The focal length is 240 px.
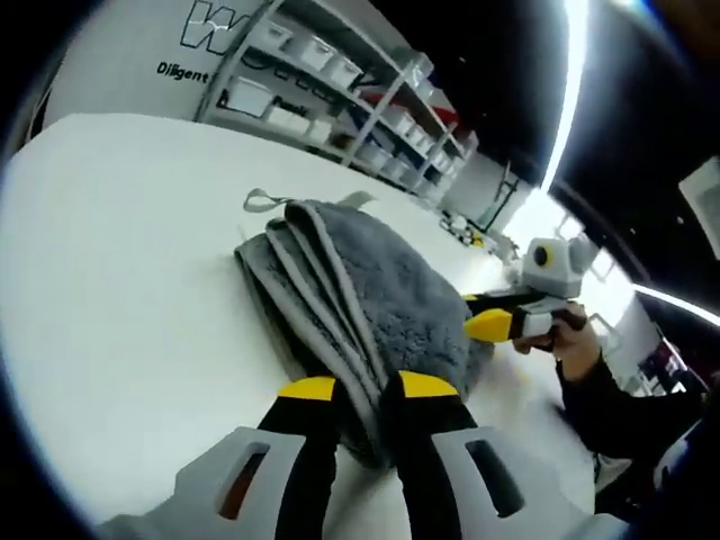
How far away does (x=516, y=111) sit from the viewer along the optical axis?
264.5cm

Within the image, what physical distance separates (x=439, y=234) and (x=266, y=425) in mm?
867

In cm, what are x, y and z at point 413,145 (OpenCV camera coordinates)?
(69.2, -172.4, 297.7)

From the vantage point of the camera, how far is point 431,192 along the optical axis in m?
4.819

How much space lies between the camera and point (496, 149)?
461.2cm

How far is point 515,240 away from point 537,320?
240.61 inches

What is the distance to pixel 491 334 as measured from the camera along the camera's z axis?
0.186m

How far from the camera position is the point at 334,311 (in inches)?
4.79

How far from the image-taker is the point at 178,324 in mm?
107

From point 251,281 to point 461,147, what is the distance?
489.8 cm

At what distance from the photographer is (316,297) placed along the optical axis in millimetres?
124

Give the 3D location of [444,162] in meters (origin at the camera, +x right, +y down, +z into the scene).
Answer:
(1.503, -1.974, 3.943)

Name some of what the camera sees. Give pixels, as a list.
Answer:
- white table [124,293]
- towel [371,298]

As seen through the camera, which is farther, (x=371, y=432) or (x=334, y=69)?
(x=334, y=69)

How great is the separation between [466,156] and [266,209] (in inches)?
214.24

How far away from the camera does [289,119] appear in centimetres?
188.0

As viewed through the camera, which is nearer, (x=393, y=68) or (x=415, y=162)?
(x=393, y=68)

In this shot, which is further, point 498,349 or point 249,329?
point 498,349
